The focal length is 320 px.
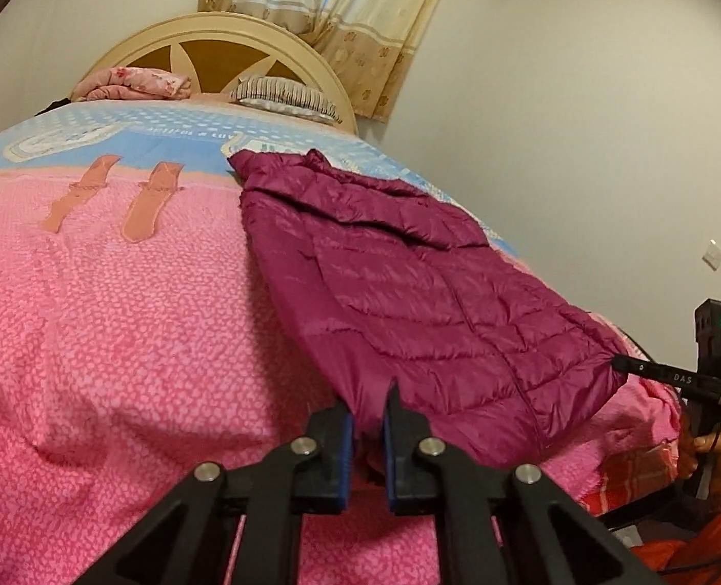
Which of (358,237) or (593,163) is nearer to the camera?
(358,237)

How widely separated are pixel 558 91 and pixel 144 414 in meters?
1.972

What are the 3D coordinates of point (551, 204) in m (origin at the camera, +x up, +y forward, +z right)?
(0.452, 1.316, 0.950)

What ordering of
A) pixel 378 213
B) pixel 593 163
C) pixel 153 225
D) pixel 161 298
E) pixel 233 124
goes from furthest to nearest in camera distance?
pixel 593 163 > pixel 233 124 > pixel 378 213 > pixel 153 225 > pixel 161 298

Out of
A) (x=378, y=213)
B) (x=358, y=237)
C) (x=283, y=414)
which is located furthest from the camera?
(x=378, y=213)

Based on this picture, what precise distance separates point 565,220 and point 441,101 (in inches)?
51.41

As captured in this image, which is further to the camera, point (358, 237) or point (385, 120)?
point (385, 120)

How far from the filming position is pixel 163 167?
0.381m

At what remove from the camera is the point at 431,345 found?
0.233 meters

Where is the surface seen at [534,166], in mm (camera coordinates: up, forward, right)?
(685, 1393, 922)

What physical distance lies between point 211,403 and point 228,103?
1.576 meters

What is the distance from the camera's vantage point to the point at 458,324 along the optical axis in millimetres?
275

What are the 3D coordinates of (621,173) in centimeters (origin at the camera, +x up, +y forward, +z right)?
(54.5, 95.7, 115.0)

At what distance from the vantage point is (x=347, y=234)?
0.338m

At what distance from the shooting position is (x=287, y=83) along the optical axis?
139.6cm

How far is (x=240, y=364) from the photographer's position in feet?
0.598

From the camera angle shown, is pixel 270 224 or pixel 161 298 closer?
pixel 161 298

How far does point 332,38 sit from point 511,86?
1.135 metres

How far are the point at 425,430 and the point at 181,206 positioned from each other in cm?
33.8

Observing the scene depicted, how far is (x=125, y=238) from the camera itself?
0.222 metres

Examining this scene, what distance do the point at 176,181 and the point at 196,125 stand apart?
46.5 centimetres

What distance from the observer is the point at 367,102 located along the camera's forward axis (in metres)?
1.744

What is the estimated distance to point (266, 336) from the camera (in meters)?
0.207
